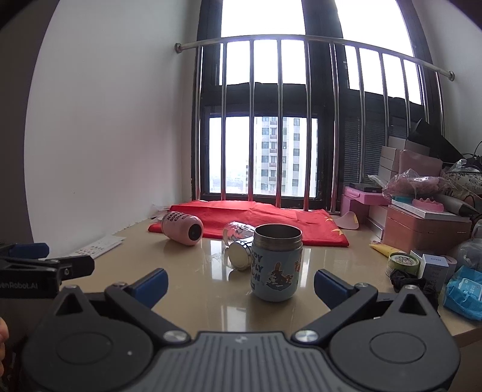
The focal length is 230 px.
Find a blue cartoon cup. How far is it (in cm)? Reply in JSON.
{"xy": [276, 248], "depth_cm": 31.7}
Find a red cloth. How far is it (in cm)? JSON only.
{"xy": [318, 228], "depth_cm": 73.3}
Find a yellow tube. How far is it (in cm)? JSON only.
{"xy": [385, 249], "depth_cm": 50.7}
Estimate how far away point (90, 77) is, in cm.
44.6
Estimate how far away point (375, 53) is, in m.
0.750
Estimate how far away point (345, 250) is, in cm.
55.6
